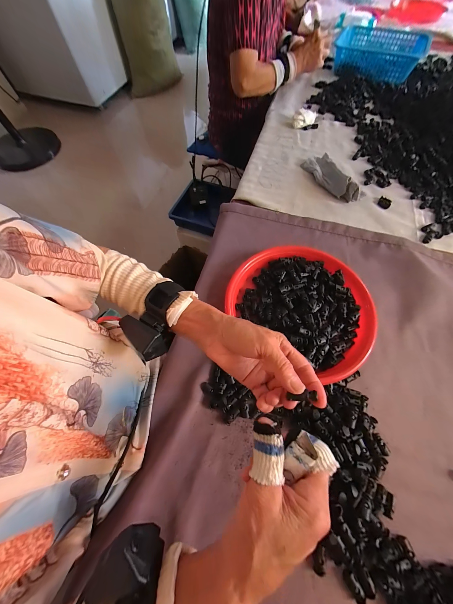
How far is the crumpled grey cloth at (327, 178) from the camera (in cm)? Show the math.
Endpoints: (310, 158), (355, 201)
True span ≈ 15.5 cm
Span in pixels = √((355 - 310)² + (201 - 158)²) = 62 px
Focal length ≈ 210 px
Depth = focal length · true span / span in pixels = 210 · 15.5 / 62 = 52.5 cm
